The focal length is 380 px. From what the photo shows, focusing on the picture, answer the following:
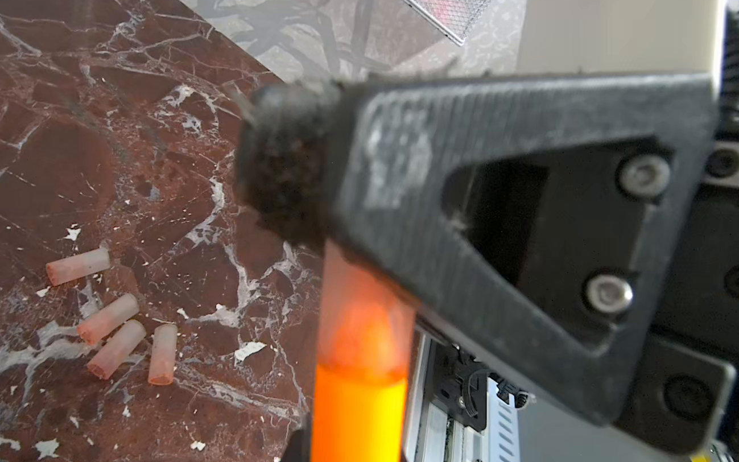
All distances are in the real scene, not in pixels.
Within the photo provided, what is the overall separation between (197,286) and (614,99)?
1.029 feet

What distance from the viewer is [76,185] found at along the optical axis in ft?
0.992

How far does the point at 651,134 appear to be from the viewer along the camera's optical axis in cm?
7.2

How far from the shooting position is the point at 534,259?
84 mm

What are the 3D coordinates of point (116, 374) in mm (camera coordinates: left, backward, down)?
(168, -241, 89)

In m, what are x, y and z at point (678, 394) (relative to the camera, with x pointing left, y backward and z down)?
(-0.061, -0.080, 0.030)

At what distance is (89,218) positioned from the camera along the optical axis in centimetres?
29.2

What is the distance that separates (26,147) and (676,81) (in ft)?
1.340

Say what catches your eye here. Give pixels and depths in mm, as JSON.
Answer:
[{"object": "loose caps", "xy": [107, 320], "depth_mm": 248}, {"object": "cap", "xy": [362, 317], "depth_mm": 56}, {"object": "orange pen", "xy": [355, 454], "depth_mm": 58}]

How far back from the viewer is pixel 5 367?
8.29 inches

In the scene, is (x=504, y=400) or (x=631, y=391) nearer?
(x=631, y=391)

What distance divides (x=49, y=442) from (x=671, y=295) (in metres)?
0.290

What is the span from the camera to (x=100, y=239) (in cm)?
28.8

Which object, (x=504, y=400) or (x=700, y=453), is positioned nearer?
(x=700, y=453)

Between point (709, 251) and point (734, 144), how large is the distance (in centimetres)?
2.2

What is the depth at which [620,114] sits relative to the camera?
0.218 feet

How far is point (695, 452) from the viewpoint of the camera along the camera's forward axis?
77 mm
